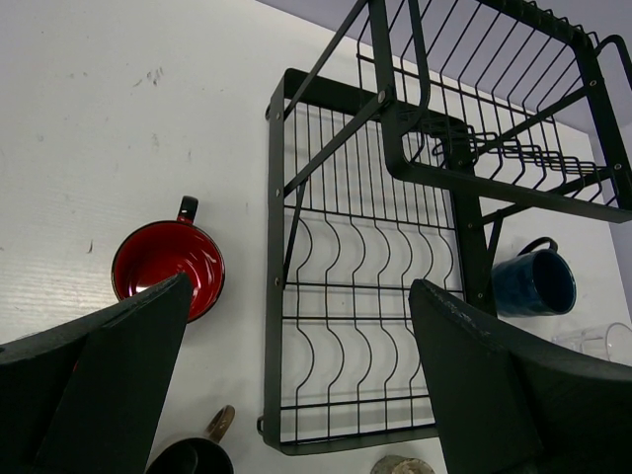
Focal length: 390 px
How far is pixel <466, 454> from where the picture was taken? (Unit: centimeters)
Roughly 9.4 cm.
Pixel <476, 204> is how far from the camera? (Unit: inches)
Roughly 21.0 in.
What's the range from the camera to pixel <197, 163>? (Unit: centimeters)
Roughly 44.4 cm.
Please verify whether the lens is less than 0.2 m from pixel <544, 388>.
Yep.
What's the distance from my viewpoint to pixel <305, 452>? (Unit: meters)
Roughly 0.346 m.
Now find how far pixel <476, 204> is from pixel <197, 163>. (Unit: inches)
Roughly 14.6 in.
